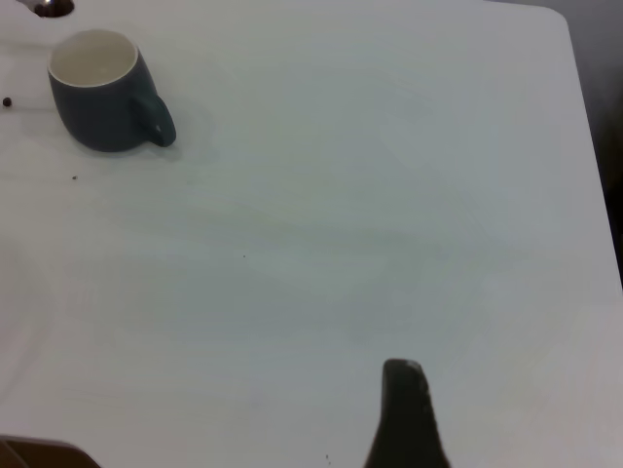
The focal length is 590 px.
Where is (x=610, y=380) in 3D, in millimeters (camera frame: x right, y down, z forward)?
(250, 116, 490)

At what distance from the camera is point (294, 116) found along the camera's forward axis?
0.633 meters

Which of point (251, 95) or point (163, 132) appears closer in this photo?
point (163, 132)

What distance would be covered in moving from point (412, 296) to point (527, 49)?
1.185 feet

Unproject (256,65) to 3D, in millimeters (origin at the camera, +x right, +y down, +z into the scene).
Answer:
(-56, -196, 671)

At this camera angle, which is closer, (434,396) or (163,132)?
(434,396)

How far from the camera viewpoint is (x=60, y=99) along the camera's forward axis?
542mm

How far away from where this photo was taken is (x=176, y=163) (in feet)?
1.955

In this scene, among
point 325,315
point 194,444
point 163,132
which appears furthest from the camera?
point 163,132

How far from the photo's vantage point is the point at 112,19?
27.72 inches

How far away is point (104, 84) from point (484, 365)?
0.405 metres

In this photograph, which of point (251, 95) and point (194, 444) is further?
point (251, 95)

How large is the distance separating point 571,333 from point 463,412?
0.123 metres

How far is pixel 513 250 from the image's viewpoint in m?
0.554

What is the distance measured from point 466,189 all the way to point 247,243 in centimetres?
22.3

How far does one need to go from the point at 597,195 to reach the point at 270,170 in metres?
0.324

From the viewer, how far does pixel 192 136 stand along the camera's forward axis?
0.615 m

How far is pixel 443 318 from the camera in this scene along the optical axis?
515 mm

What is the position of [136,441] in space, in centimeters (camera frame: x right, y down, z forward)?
(-12.9, 15.4, 45.5)

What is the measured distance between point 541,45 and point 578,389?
414 mm

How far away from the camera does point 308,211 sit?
57.0 centimetres

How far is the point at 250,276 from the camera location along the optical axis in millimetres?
532

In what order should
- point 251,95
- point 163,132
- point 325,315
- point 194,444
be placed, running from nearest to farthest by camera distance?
1. point 194,444
2. point 325,315
3. point 163,132
4. point 251,95
